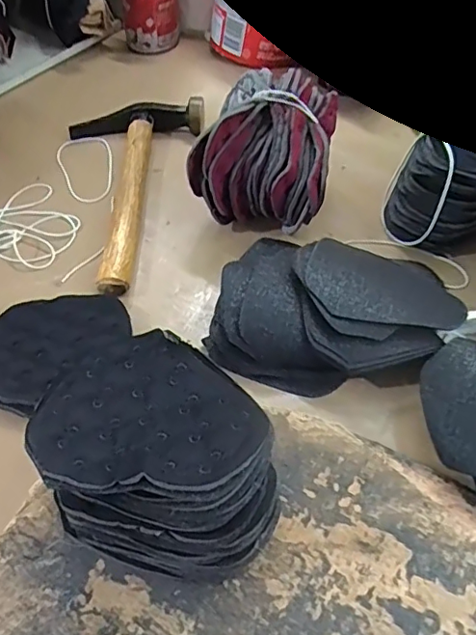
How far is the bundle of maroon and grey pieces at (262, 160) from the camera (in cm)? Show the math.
Edge pixels: (291, 66), (291, 234)
Actual size ≈ 13.6 cm
Size in pixels = 234 − 66 = 168 px
Focal length ≈ 550 px
Depth = focal length × actual size / size in pixels = 550 × 13.6 / 168 = 44.5 cm
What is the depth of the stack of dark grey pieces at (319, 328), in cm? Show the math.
Edge pixels: (227, 263), (458, 328)
Actual size ≈ 16.6 cm
Size in pixels = √((458 − 227)² + (328 − 263)²) = 240 px
Depth = focal length × actual size / size in pixels = 550 × 16.6 / 240 = 38.0 cm
